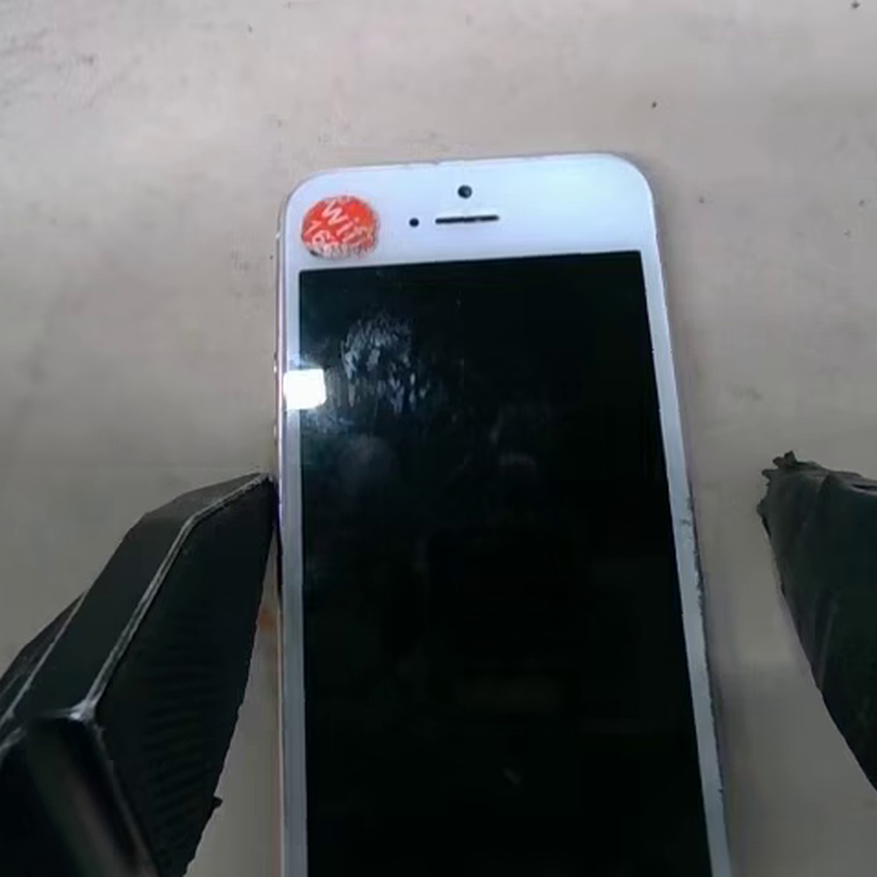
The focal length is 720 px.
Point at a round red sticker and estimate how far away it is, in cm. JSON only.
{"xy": [340, 227], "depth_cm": 10.5}
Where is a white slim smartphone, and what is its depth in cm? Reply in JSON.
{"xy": [430, 726], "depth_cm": 8.9}
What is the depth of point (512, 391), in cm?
9.9
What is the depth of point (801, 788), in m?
0.090
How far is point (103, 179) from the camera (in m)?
0.112
